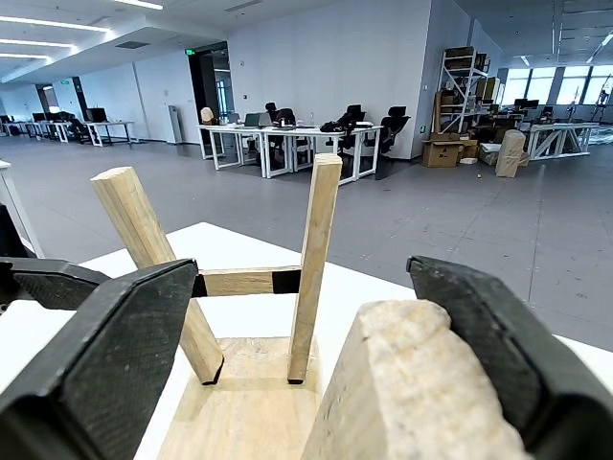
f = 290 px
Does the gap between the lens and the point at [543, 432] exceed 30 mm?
yep

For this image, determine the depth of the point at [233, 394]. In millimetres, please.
around 252 mm

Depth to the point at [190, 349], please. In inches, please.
around 9.5 in

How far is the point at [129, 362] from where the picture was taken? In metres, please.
around 0.065 m

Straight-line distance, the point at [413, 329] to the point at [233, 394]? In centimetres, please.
around 23.1 cm

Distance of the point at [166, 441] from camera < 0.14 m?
nope

